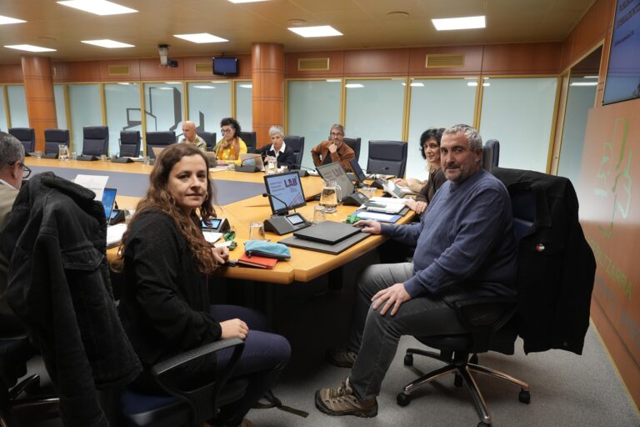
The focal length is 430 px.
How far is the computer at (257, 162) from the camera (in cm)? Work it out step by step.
Edges: (240, 162), (263, 162)
Real span ≈ 30.5 cm
Span in pixels = 263 − 240 = 23 px
Distance = focal length × real span ÷ span in pixels = 430 × 30.5 ÷ 23 = 570.2 cm
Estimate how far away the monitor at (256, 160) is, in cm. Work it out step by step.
Edges: (241, 162), (263, 162)
Real span ≈ 29.8 cm
Span in pixels = 263 − 241 = 22 px
Distance = focal length × real span ÷ span in pixels = 430 × 29.8 ÷ 22 = 582.5 cm
